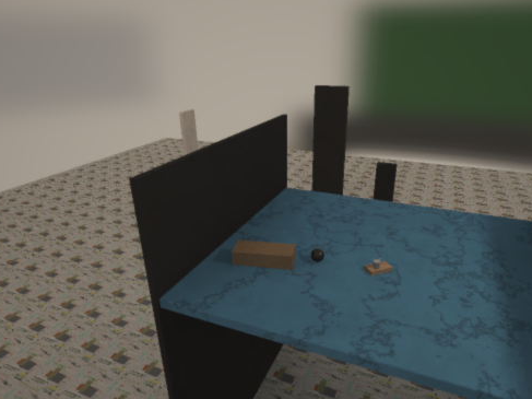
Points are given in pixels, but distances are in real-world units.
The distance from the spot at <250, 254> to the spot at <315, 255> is 197 millimeters.
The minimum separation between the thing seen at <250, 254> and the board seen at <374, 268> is 213 millimeters.
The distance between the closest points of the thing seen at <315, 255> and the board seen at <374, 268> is 123 millimeters.
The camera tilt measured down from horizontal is 22°.
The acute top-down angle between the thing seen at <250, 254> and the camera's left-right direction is 12°.
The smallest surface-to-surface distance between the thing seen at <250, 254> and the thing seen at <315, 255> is 50 millimeters.
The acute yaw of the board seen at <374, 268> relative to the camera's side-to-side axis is 18°.
